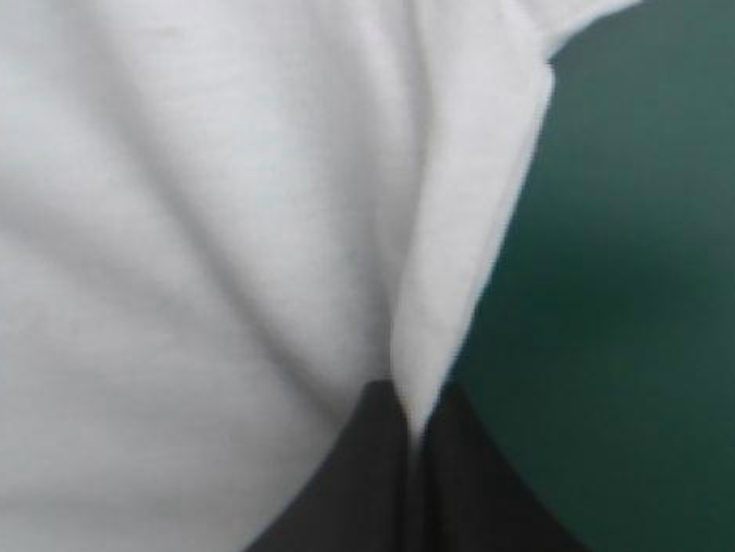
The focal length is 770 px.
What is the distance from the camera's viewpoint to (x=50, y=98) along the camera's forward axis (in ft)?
0.428

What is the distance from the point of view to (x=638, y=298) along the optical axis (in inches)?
5.35

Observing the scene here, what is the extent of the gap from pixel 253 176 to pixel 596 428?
78mm

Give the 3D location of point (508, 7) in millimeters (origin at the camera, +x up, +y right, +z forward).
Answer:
(43, 22, 121)

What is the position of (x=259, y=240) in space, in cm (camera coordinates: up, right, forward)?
(0.6, -1.8, 13.1)

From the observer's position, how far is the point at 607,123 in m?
0.126

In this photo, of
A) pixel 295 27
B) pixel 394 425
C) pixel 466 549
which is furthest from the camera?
pixel 295 27

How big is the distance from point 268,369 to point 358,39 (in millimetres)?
60

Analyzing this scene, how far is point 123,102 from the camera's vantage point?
12.8 cm

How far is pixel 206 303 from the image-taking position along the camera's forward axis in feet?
0.452

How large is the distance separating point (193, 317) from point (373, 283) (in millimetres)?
32

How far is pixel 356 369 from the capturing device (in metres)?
0.138

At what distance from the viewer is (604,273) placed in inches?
5.31

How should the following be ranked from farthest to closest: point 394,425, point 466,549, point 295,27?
point 295,27 → point 394,425 → point 466,549

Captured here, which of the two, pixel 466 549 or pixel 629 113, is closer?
pixel 466 549

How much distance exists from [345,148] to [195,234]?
1.16 inches

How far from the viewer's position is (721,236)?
0.131 m

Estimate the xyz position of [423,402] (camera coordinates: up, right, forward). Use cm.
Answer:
(-1.8, 0.8, 11.0)

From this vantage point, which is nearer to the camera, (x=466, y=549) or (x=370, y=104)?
(x=466, y=549)

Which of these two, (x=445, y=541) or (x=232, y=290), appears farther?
(x=232, y=290)

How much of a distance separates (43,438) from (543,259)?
0.095 meters

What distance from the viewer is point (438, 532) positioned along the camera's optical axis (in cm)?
8.6

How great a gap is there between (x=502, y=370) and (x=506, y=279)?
0.018m
